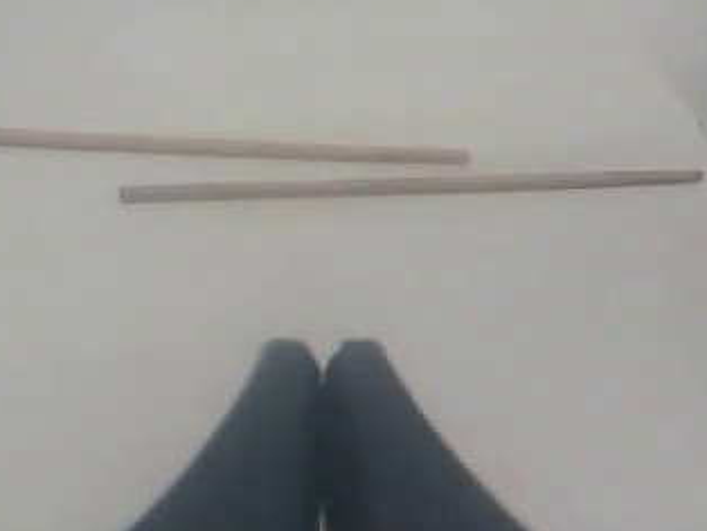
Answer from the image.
Farther one, point (568, 322) or the chopsticks at (201, 145)? The chopsticks at (201, 145).
Farther one, point (374, 230) or point (469, 100)? Point (469, 100).
Farther one, point (487, 64) or point (692, 169)? Point (487, 64).
